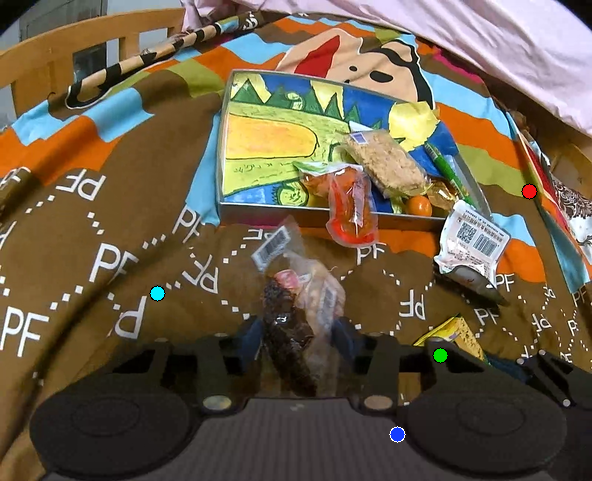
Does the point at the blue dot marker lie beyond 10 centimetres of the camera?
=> no
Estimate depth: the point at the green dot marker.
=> roughly 8.0 centimetres
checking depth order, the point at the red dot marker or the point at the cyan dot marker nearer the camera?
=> the point at the cyan dot marker
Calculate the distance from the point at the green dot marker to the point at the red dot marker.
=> roughly 51.9 centimetres
